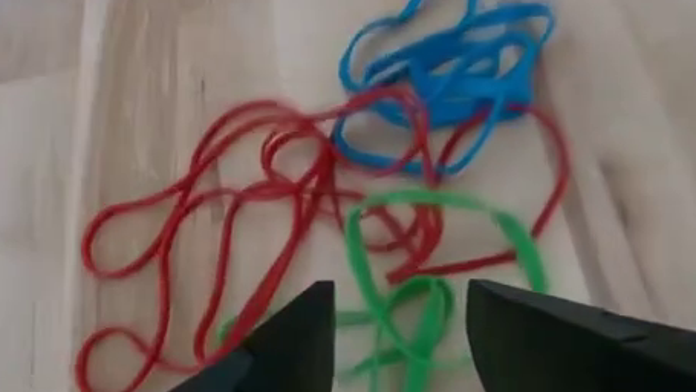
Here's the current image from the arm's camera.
Q1. From the camera, how far is pixel (224,150) (centimetres)?
A1. 18.9

Q2. Tell me how far into the scene pixel (251,104) sits, measured from the camera. In centimetres, please.
A2. 19.6

Q3. Quick one: depth of pixel (598,170) (centimetres)?
A3. 16.8

Q4. Please tell me the depth of pixel (6,169) as seen from the camera. In centimetres, please.
A4. 19.9

Q5. Depth of pixel (412,81) from the viewer (centimetres)?
A5. 18.4

Q6. Checking: how far is pixel (448,169) from my camera right now (centimetres)?
A6. 17.2

